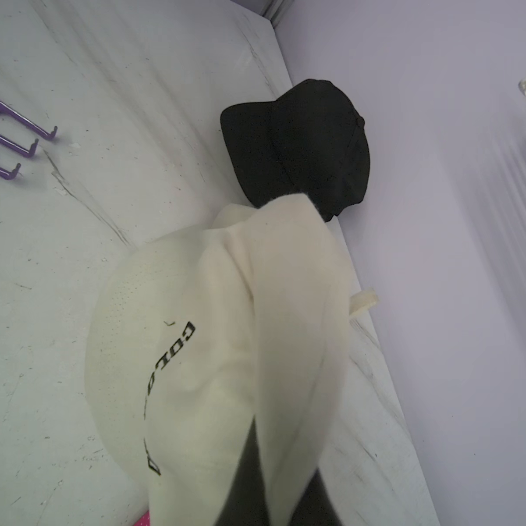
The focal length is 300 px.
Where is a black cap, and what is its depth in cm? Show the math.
Location: (295, 139)
Edge pixels: (237, 178), (364, 133)
Size in pixels = sqrt((364 - 237)**2 + (178 - 133)**2) = 135 px
Actual size ~ 20.5 cm
Distance = focal length * actual size / size in pixels = 300 * 20.5 / 135 = 45.6 cm
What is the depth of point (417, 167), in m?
0.486
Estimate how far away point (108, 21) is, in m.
0.397
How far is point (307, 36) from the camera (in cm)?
62.7
